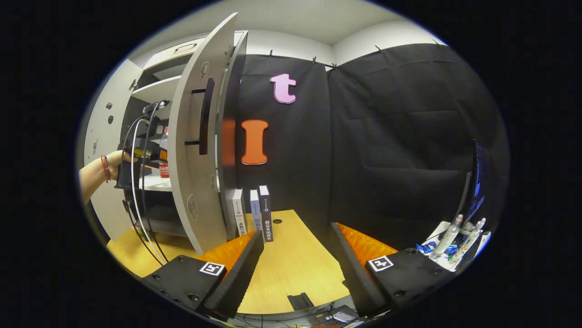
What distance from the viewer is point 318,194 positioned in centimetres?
101.9

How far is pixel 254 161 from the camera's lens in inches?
32.21

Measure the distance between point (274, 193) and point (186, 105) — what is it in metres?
0.816

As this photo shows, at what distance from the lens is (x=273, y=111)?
85.9cm

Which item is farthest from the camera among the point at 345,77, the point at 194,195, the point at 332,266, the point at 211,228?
the point at 345,77

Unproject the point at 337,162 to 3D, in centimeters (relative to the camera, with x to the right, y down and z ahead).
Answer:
(32.0, -3.7, 98.9)

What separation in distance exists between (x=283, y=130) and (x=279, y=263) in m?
0.823

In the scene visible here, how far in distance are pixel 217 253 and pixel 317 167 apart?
37.01 inches

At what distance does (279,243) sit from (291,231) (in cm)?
13.0

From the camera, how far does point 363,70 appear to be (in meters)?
0.715

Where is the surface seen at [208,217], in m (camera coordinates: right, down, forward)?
(-0.186, 0.127, 0.269)

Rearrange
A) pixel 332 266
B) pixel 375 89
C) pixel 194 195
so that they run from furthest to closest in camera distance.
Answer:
pixel 375 89
pixel 332 266
pixel 194 195

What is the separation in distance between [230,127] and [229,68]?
263mm

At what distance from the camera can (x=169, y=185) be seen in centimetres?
33.9

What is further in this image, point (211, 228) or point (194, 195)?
point (211, 228)

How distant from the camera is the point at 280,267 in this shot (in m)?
0.412

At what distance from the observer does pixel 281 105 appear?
87.3 cm

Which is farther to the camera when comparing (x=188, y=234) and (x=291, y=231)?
(x=291, y=231)

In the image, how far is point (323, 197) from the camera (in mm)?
1038

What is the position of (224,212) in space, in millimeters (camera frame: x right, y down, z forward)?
(-216, 161, 408)

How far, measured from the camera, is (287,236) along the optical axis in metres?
0.643

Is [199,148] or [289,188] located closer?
[199,148]

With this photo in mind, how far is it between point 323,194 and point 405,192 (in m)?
0.587
